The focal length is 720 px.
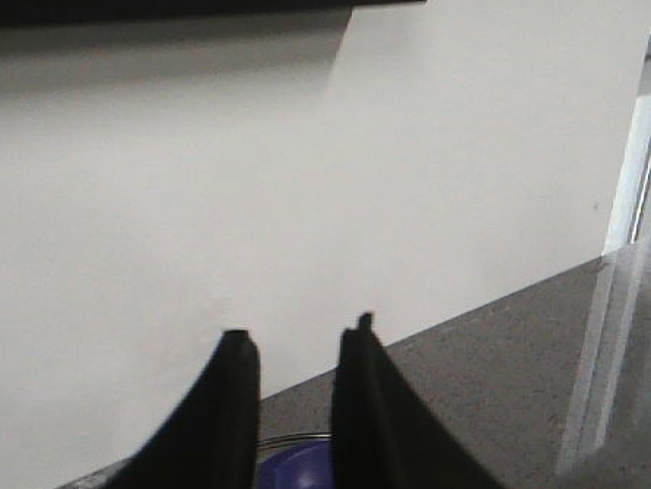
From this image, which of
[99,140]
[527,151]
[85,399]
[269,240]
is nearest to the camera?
[99,140]

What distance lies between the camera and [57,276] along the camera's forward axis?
0.403 meters

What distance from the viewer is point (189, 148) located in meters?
0.420

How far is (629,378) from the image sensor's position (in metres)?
0.640

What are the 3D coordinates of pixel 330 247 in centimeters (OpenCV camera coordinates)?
(0.4, 0.2, 53.5)

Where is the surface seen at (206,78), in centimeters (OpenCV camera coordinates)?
(-6.9, -9.6, 40.8)

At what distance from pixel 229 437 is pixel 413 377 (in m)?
0.548

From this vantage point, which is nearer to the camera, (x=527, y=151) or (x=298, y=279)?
(x=298, y=279)

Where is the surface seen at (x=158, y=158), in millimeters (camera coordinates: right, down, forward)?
(-97, -50, 411)

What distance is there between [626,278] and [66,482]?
59.8cm

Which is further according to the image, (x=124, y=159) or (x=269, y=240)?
(x=269, y=240)

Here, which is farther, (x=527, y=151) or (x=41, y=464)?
(x=527, y=151)

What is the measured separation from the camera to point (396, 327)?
0.632 metres

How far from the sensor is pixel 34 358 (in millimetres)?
417

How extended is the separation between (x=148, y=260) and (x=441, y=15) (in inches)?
10.62

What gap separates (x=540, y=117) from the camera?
647 mm

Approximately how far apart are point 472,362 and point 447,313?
0.057 m

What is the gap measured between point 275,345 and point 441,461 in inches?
18.40

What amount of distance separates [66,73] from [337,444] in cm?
30.4

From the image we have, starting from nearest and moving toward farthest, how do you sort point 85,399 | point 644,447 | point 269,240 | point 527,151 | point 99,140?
point 99,140
point 85,399
point 269,240
point 644,447
point 527,151

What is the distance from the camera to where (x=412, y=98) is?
1.728ft

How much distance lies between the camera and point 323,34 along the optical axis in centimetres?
44.8

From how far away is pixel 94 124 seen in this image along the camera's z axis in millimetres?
377
